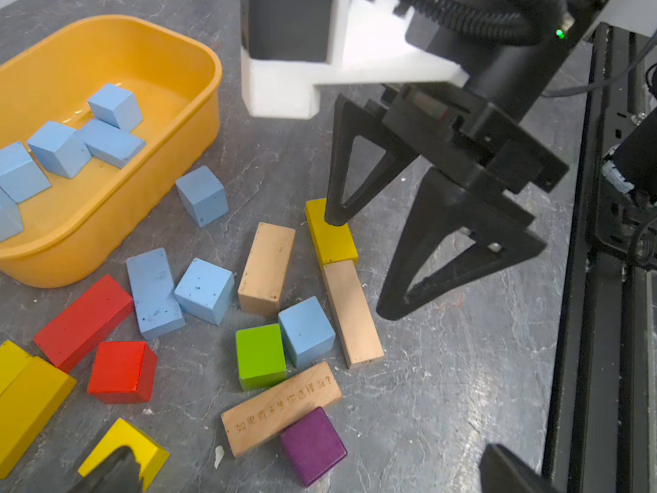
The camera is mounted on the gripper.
Moving the yellow tub near x=43, y=268 over to the yellow brick near x=333, y=246 requires a horizontal shift in the frame to the right.
To place the green cube near x=261, y=357 at the yellow tub near x=43, y=268, the robot would have to move it horizontally to the left in the image.
Side of the gripper the plain wooden brick near x=351, y=314 is on (as seen in the image): right
Vertical direction in the photo, the green cube near x=261, y=357 to the yellow brick near x=333, y=246: up.
The vertical direction in the picture that takes the green cube near x=261, y=357 to the yellow tub near x=43, y=268 is up.
